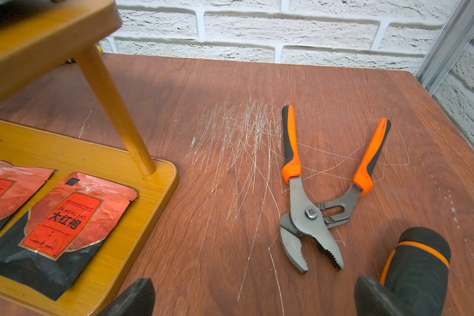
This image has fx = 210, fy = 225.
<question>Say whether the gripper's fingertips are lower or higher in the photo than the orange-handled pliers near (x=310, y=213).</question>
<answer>lower</answer>
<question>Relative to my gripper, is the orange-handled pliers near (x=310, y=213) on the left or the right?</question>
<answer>right</answer>
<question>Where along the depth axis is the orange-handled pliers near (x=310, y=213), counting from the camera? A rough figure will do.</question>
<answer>about 184 mm</answer>
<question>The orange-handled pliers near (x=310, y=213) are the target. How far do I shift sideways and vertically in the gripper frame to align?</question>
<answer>46 mm right, 26 mm down</answer>
